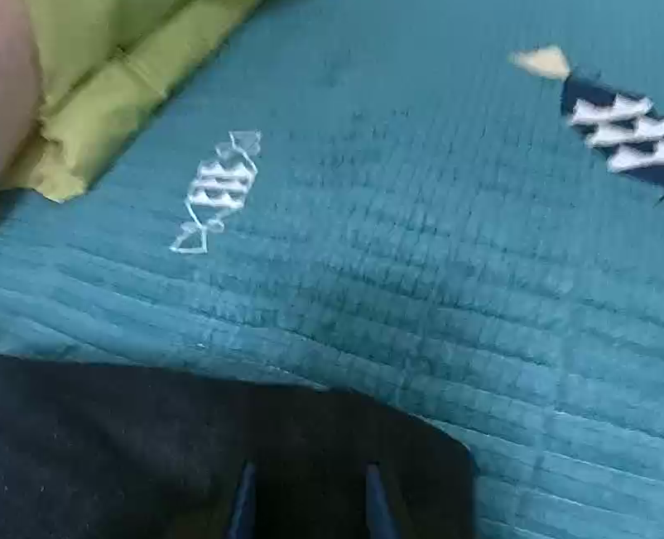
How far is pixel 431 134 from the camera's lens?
1.045 ft

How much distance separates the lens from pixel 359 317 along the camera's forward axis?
26.3 cm

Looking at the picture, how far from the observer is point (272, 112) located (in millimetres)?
364

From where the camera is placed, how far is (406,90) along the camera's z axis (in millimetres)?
347

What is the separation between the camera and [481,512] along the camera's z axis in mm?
199

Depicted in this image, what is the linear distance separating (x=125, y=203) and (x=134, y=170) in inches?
1.28

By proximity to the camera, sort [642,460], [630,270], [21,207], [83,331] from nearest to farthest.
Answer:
[642,460], [630,270], [83,331], [21,207]

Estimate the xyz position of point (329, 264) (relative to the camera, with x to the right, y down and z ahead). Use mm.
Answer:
(-2, -3, 284)

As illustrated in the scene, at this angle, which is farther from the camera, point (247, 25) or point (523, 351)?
point (247, 25)

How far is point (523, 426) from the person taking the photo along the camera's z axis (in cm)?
21.5

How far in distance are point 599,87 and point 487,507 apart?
0.29m

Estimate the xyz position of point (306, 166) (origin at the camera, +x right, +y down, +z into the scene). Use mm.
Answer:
(-16, -67, 326)

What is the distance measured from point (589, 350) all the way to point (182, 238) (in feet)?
0.81

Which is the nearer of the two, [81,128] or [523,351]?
[523,351]

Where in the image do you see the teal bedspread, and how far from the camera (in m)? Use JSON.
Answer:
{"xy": [557, 308], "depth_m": 0.241}

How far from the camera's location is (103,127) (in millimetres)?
345

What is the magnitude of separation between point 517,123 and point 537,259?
0.10 metres

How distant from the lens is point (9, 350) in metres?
0.31
